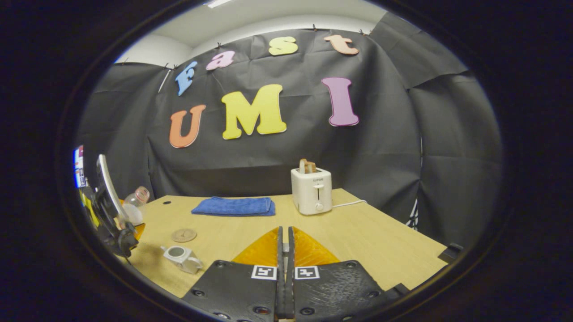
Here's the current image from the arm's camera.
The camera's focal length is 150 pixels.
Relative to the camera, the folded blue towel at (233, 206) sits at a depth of 561 mm.
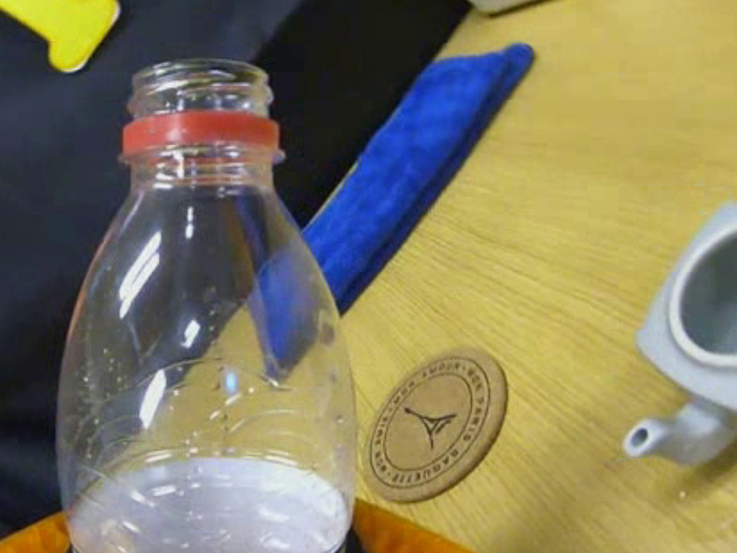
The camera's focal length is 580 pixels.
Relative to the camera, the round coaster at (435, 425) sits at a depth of 289 mm.
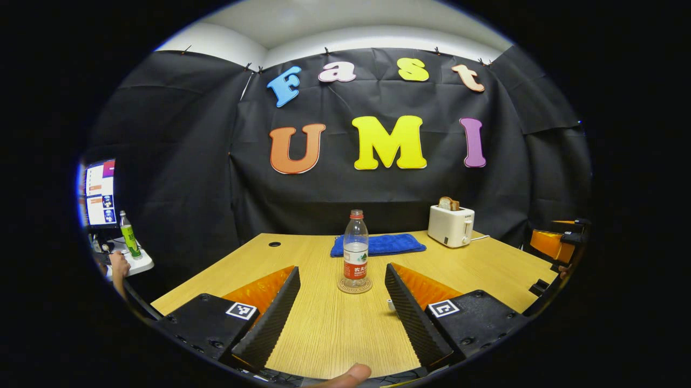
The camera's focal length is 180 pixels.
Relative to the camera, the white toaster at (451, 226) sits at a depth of 529 mm.
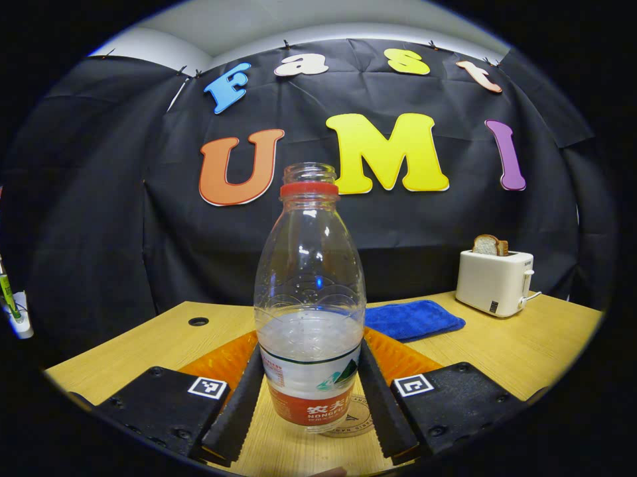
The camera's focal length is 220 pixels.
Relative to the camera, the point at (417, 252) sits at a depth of 509 mm.
